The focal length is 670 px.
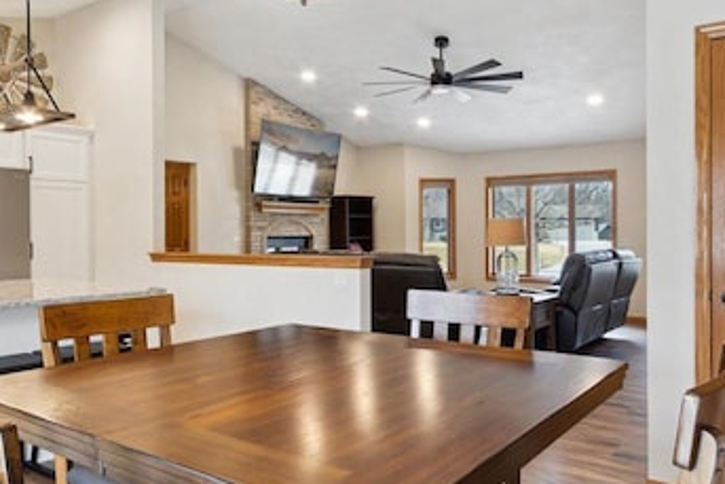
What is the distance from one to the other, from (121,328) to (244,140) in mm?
6307

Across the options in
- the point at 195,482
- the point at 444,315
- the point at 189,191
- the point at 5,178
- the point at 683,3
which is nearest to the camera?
the point at 195,482

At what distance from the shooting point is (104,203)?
553cm

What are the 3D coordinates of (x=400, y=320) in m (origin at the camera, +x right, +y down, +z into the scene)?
(0.31, 0.65, 5.66)

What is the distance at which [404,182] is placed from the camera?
10112mm

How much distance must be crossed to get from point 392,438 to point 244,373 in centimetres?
64

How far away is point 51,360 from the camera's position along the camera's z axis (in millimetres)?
1917

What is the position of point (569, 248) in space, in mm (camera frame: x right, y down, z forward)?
(2978, 86, 9843)

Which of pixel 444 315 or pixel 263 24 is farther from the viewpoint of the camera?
pixel 263 24

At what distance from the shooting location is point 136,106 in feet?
17.1

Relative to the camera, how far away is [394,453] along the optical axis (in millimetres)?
1145

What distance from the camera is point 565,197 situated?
9.87 meters

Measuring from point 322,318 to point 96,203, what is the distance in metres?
2.52

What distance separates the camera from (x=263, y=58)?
7662 millimetres

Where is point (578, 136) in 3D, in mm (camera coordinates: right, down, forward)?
(2916, -1441, 9232)

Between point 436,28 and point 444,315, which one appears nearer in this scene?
point 444,315

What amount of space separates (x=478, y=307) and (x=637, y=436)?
2206mm

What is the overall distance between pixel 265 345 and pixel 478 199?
866 cm

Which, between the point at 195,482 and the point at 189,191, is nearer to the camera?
the point at 195,482

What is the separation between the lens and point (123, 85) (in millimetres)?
5317

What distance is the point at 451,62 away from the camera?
735 centimetres

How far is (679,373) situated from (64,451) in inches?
102

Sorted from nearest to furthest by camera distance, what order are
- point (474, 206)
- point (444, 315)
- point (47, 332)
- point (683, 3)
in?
1. point (47, 332)
2. point (444, 315)
3. point (683, 3)
4. point (474, 206)
